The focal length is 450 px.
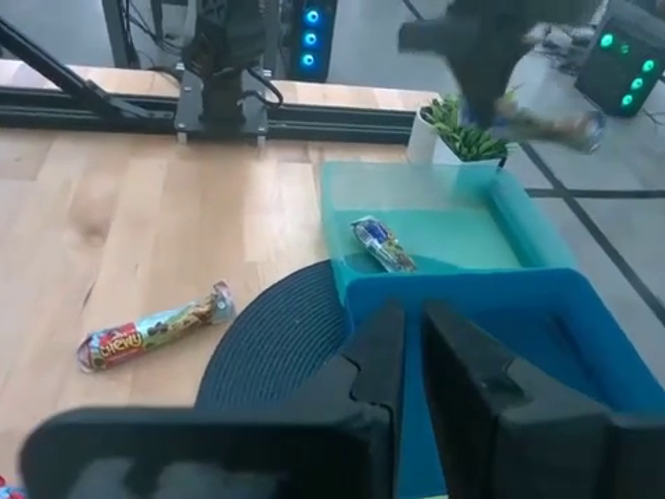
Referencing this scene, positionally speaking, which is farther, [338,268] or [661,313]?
[661,313]

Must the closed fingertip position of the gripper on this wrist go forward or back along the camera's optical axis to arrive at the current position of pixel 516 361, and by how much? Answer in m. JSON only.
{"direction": "back", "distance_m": 0.038}

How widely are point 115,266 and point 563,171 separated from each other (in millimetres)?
2797

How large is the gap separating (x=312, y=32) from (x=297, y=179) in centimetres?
242.3

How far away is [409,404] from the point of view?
40.8cm

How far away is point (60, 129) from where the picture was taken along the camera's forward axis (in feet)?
2.104

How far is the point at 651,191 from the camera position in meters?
2.629

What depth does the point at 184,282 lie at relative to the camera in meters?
0.478

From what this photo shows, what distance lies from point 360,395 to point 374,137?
69.4 cm

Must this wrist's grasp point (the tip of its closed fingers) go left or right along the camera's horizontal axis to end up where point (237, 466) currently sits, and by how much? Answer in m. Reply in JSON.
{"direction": "left", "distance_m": 0.027}

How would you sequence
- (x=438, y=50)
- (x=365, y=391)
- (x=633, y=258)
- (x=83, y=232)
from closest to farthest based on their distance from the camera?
(x=365, y=391)
(x=438, y=50)
(x=83, y=232)
(x=633, y=258)

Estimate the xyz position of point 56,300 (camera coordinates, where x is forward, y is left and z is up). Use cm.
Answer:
(44.4, 26.2, -4.8)

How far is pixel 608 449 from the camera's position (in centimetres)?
3.5

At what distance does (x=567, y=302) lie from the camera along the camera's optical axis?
1.533ft

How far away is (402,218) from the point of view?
0.601 meters

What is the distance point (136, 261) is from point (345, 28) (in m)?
4.002

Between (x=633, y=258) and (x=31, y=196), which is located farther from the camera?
(x=633, y=258)

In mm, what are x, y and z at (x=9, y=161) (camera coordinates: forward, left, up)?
(581, 400, 109)

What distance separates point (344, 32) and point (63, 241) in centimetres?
390.2

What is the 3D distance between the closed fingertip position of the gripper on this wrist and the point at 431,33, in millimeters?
300

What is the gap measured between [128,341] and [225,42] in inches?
15.16

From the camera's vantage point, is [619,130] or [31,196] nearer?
[31,196]

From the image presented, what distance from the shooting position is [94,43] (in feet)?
8.931

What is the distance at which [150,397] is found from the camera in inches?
15.16

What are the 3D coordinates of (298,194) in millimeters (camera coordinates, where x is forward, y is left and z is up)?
(609, 44, 74)

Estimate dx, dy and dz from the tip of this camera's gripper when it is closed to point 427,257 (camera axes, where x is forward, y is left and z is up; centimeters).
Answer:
(44.4, -10.0, 0.8)

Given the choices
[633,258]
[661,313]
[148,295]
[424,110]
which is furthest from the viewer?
[633,258]
